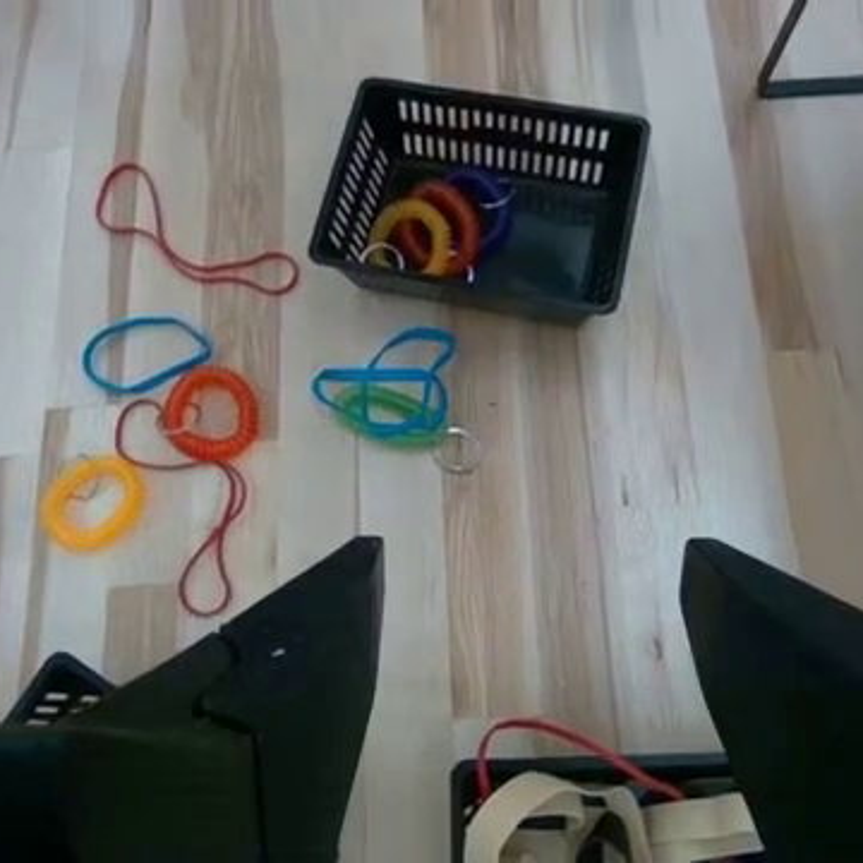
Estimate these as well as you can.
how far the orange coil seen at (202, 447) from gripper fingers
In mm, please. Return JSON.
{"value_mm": 341}

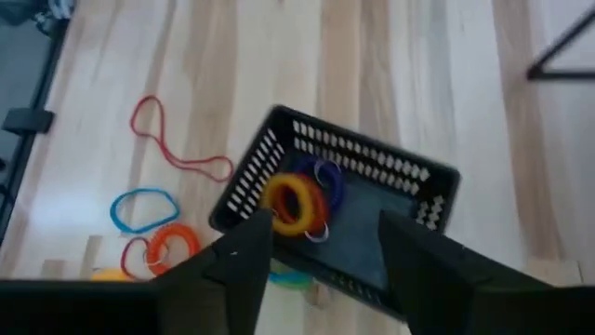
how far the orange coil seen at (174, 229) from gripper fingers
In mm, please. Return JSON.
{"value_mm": 221}

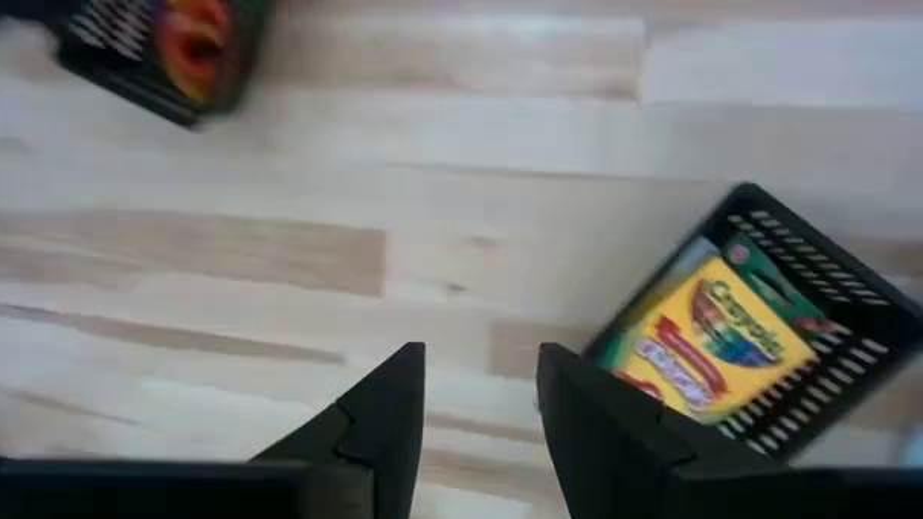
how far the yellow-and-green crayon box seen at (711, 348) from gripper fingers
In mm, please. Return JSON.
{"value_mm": 207}

